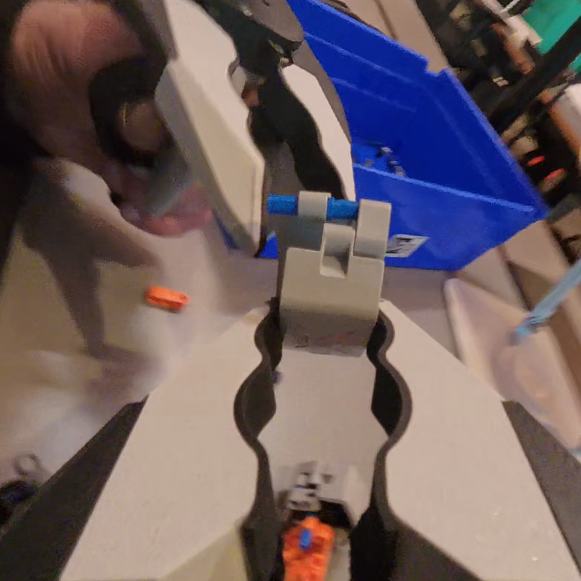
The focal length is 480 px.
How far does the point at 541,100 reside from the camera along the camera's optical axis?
7.516ft

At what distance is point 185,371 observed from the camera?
0.101 m

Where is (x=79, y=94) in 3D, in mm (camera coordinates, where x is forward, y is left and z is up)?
(232, 90, 83)

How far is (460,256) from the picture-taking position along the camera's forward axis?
479mm

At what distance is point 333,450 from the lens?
28.9cm

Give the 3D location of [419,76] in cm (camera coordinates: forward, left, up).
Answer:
(54.1, -14.1, 22.2)

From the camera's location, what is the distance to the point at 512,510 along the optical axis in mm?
66

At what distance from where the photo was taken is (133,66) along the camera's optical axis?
195 millimetres

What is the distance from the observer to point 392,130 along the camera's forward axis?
0.583 m

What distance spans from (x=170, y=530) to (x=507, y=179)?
501 mm

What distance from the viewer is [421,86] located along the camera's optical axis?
0.552 metres

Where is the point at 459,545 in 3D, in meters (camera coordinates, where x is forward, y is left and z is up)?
(0.062, -0.024, -0.035)

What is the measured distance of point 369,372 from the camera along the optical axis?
34.8 centimetres
